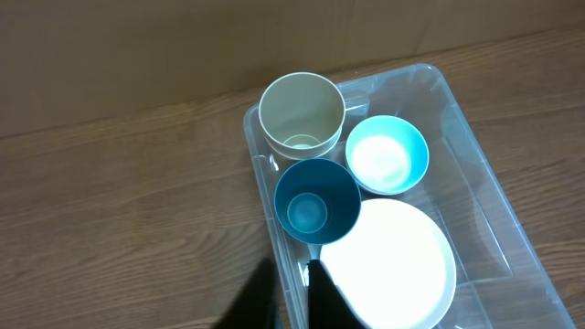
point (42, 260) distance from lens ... 47.0 cm
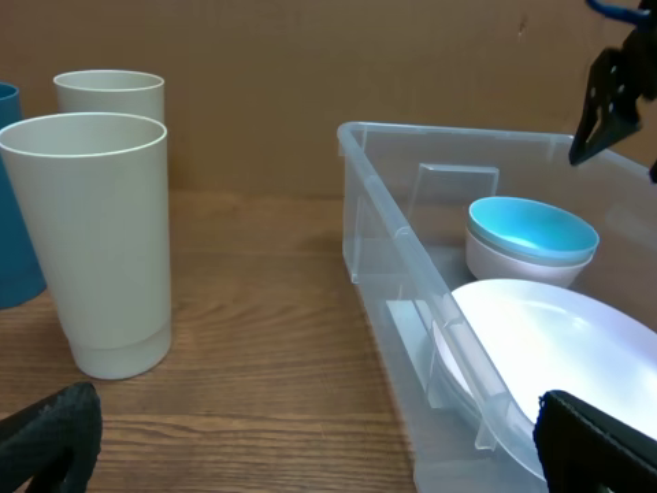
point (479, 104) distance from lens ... 57.3 cm
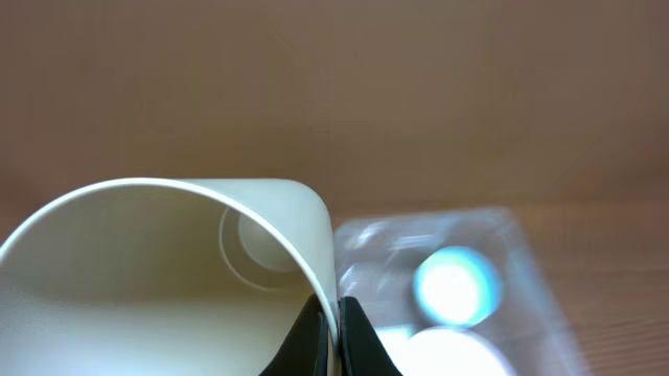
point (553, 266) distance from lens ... 61.9 cm
